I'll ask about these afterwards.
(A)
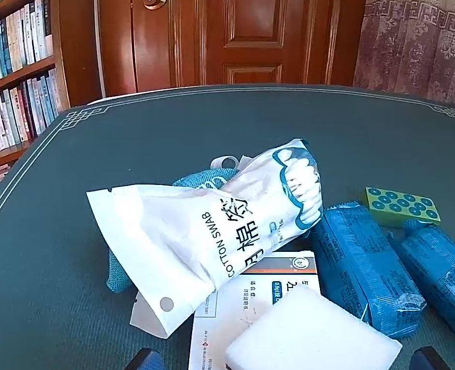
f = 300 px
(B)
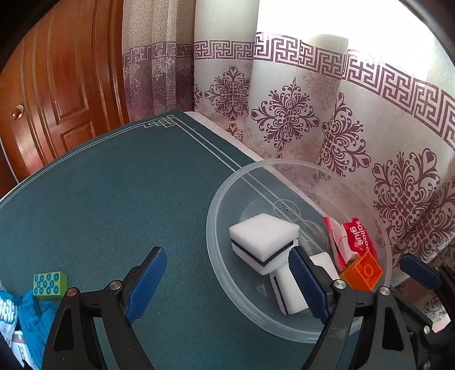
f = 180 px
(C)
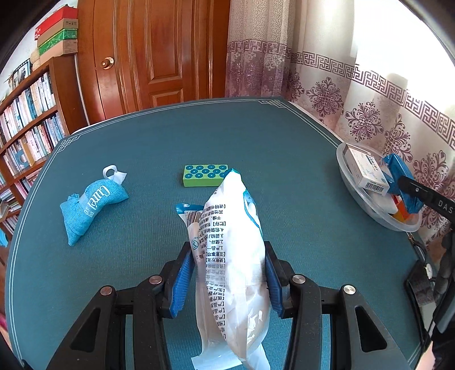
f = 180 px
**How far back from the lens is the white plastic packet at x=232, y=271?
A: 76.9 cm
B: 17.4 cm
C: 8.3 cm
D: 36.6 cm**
C

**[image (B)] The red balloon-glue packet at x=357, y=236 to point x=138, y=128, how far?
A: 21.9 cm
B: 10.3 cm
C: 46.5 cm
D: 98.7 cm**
C

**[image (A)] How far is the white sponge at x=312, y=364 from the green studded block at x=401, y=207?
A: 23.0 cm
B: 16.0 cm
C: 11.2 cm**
B

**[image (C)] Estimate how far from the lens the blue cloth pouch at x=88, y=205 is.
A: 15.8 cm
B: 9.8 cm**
A

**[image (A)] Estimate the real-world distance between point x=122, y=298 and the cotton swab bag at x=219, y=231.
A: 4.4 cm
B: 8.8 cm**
B

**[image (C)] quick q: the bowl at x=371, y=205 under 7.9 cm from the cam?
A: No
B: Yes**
A

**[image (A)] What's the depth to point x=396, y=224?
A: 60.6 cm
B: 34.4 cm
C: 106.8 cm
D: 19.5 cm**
D

